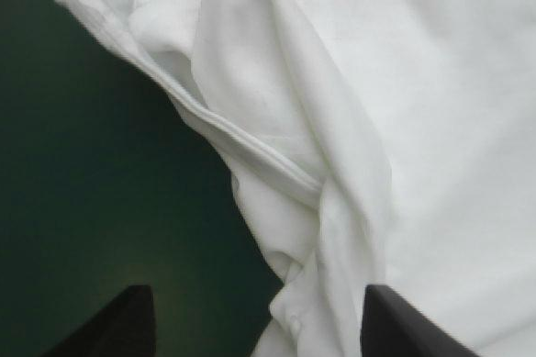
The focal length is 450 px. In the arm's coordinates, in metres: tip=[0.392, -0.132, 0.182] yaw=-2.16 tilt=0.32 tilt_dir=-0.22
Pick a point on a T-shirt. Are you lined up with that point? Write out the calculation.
T-shirt: pixel (426, 138)
Going straight down, the gripper lands at: (282, 255)
Gap right in the image ≈ 0.064 m
Gap up in the image ≈ 0.050 m
Image right, in the arm's axes = (cos(yaw), sin(yaw)) = (cos(-2.16), sin(-2.16)) = (-0.556, -0.831)
Image up, in the arm's axes = (-sin(yaw), cos(yaw)) = (0.831, -0.556)
Move = gap right × image right + gap up × image up = 0.064 × (-0.556, -0.831) + 0.050 × (0.831, -0.556) = (0.006, -0.081) m
New position = tip + move = (0.392, -0.132) + (0.006, -0.081) = (0.398, -0.213) m
Distance to move = √(0.006² + (-0.081)²) = 0.081 m
Lined up (within 0.02 m)? 0.081 ≥ 0.02, so no
